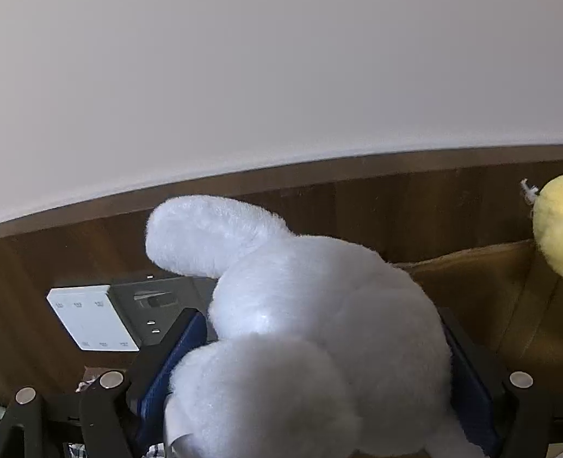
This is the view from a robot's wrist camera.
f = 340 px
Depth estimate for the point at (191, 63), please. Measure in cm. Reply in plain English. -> It's 23.5 cm away.
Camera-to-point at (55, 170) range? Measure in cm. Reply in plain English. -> 27.2 cm from the camera.
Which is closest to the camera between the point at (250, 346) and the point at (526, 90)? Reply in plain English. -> The point at (250, 346) is the nearer one.
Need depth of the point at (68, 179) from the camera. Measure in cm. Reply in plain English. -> About 27.8 cm from the camera.
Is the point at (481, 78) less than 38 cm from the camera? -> Yes
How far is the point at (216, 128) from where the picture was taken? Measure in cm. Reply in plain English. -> I'd say 26.4 cm.
